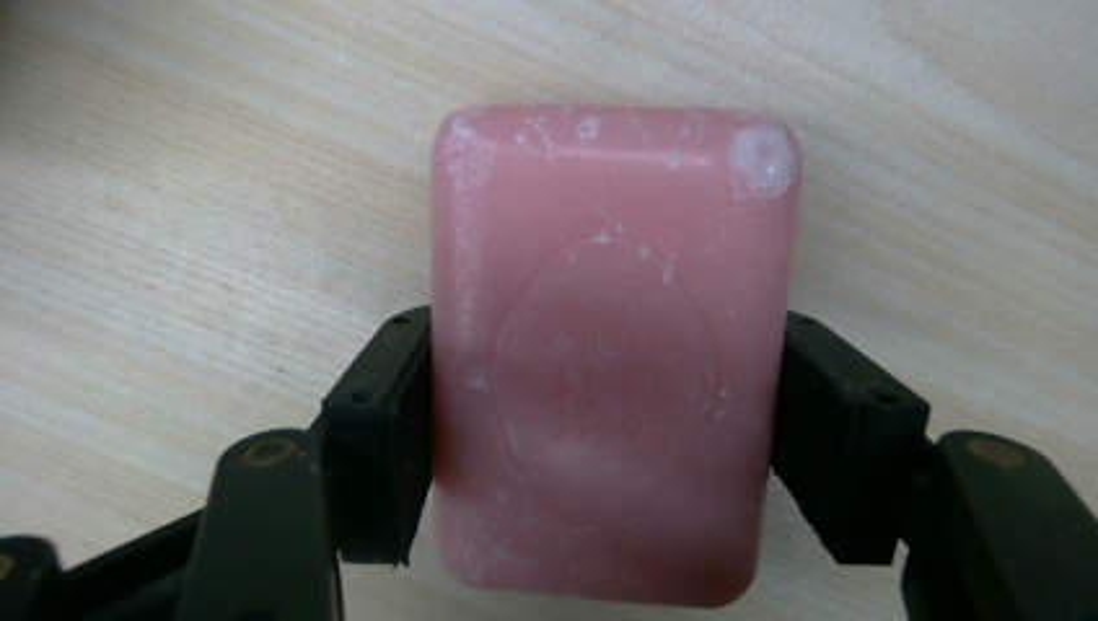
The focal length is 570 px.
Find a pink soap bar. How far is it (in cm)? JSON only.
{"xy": [615, 210], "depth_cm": 7.3}
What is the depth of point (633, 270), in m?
0.075
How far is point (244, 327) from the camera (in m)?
0.117
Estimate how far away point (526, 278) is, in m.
0.076
